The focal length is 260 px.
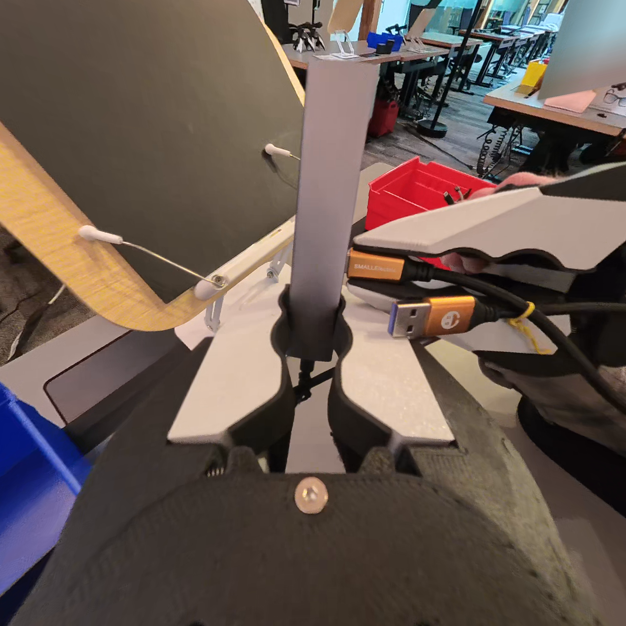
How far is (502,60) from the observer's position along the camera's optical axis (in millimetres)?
4413

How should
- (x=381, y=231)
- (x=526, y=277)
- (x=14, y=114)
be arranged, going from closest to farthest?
(x=381, y=231) < (x=526, y=277) < (x=14, y=114)

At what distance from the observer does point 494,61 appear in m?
4.783

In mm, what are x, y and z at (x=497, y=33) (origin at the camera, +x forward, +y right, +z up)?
(4422, 3110, 4708)

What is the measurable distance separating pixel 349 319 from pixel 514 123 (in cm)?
202.4

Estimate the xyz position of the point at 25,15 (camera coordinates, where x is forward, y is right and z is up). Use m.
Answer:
(0.180, -0.197, 0.204)

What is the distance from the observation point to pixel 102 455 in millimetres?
59

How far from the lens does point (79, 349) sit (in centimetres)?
36.5

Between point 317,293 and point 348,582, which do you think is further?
point 317,293

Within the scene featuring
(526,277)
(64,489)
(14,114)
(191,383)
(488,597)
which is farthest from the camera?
(64,489)

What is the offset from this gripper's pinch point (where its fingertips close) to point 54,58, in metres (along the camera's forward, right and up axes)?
(0.042, -0.182, 0.168)

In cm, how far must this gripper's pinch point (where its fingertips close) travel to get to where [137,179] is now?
17.7

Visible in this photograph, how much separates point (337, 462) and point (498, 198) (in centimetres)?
30.0

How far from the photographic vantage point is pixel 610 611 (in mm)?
242

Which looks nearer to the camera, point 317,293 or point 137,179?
point 317,293

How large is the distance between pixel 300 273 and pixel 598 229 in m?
0.110

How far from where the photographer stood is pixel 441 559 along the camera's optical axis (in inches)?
1.63

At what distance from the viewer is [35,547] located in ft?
0.786

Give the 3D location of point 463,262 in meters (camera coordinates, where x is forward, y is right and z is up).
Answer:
(0.147, 0.085, 0.028)

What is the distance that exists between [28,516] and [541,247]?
44.9 cm

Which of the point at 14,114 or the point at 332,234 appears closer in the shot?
the point at 332,234

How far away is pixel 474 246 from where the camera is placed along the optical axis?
9.3cm

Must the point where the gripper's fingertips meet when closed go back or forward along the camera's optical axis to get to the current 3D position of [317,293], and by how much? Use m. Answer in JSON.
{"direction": "back", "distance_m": 0.036}

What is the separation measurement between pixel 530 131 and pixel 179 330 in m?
4.774

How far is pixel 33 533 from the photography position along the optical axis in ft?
0.805

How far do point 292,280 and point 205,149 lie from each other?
8.47 inches

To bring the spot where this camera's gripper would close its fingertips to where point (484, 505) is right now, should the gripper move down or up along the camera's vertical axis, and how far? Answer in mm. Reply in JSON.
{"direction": "down", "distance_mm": 48}
